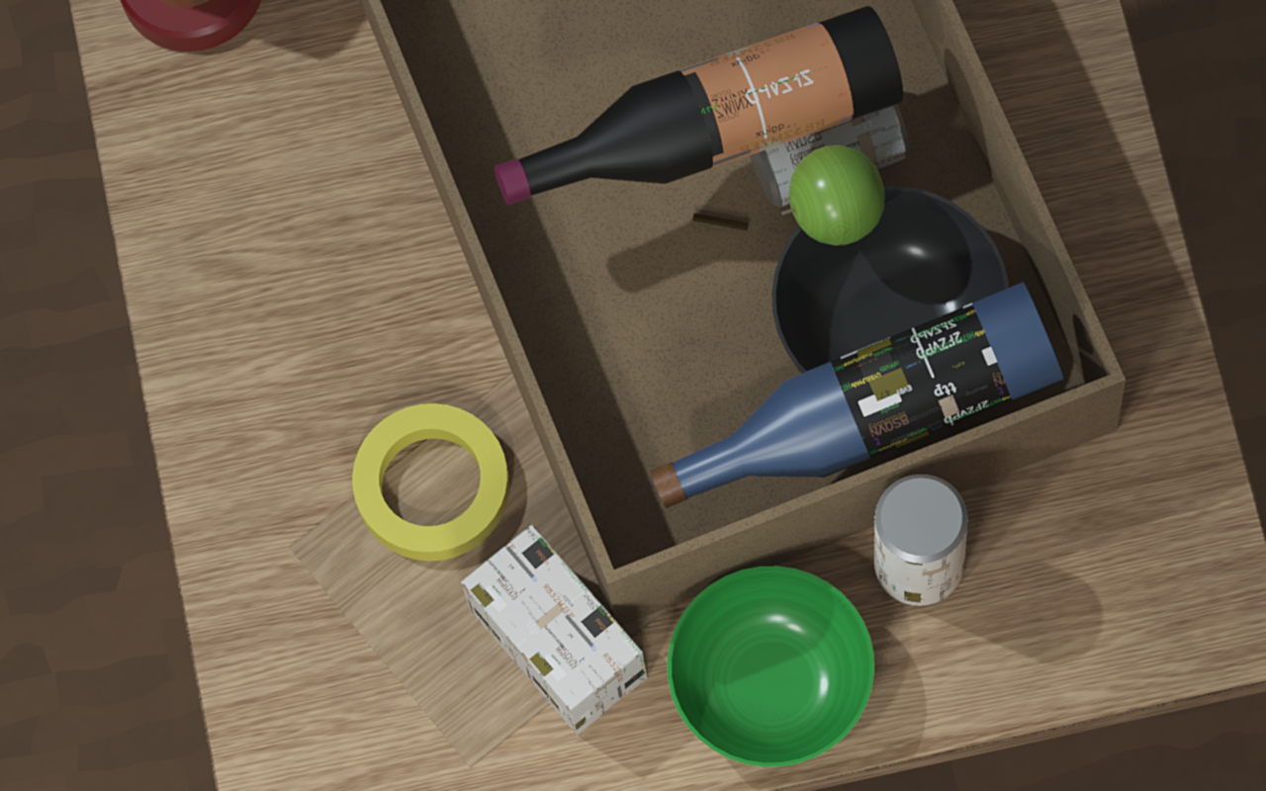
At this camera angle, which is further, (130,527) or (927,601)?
(130,527)

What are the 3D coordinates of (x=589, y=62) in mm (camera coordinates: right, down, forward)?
(-33, -256, 3429)

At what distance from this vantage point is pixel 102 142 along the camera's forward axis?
3433 millimetres

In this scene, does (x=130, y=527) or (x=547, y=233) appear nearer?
(x=547, y=233)

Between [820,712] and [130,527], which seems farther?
[130,527]

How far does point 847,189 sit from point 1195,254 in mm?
1104

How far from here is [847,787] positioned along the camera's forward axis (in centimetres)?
413.6

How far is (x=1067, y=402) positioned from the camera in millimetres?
3203

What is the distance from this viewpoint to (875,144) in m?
3.332

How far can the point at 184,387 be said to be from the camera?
336.8 centimetres

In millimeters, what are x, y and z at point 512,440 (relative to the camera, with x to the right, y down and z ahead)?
(-90, 34, 3340)

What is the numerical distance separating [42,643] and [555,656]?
112.8 cm

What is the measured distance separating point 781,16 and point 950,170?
18.1 cm

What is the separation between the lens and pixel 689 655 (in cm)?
325.9

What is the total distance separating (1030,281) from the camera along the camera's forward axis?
335.6 cm

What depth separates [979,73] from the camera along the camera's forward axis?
3.284m

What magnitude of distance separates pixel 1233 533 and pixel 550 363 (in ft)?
1.720
